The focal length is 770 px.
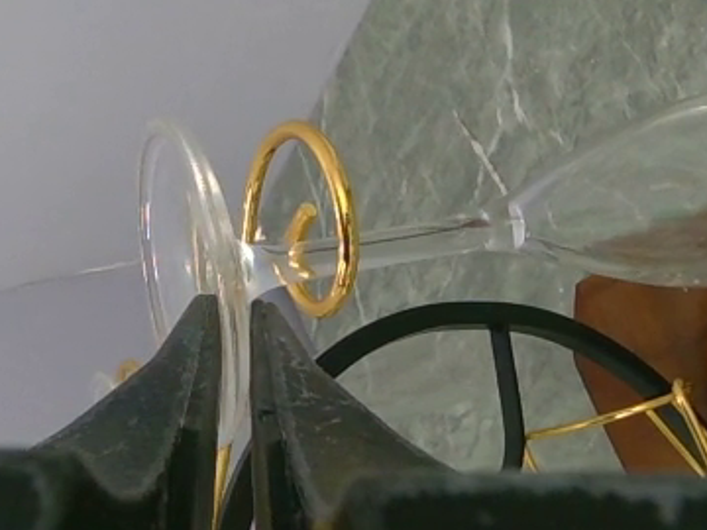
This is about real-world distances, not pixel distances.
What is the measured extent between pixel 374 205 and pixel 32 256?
0.297 metres

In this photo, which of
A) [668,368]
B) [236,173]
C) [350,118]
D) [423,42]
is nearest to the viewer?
[668,368]

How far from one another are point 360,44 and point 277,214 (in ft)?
0.662

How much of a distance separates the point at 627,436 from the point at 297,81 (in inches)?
13.76

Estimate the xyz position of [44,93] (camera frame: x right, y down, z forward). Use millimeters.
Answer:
(-209, -116, 492)

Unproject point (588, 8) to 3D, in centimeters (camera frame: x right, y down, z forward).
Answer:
(12.2, -13.5, 41.4)

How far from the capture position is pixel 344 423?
86mm

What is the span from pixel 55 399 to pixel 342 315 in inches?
9.83

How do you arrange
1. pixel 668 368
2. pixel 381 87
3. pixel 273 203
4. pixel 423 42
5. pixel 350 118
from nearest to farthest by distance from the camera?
pixel 668 368
pixel 423 42
pixel 381 87
pixel 350 118
pixel 273 203

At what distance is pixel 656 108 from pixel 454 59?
0.146 metres

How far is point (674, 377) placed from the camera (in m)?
0.398

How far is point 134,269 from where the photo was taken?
718 mm

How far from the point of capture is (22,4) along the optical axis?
42.6cm

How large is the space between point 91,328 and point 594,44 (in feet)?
1.545

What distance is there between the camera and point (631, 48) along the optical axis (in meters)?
0.399

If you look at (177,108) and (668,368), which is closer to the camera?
(668,368)

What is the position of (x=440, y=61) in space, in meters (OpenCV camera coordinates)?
(0.057, -0.134, 0.511)

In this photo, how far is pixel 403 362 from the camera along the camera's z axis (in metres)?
0.598

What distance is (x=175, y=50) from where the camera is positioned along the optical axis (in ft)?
1.696

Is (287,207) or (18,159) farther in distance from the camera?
(287,207)

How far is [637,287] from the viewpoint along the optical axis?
1.337 feet

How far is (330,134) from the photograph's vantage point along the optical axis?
0.629 meters

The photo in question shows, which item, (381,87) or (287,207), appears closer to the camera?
(381,87)
